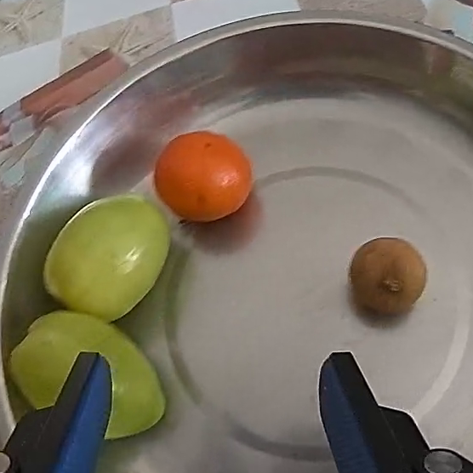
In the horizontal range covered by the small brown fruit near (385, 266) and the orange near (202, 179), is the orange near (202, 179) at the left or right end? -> Left.
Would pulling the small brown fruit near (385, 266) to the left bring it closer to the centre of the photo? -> Yes.
